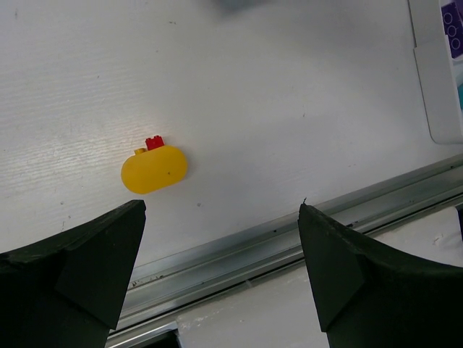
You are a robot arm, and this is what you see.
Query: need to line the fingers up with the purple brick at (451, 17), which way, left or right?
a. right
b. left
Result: a
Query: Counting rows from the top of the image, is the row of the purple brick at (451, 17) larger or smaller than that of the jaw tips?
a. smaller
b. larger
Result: a
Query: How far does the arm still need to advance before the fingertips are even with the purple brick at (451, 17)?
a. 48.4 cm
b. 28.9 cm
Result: b
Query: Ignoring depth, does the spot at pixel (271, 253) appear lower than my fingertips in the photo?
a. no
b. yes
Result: b
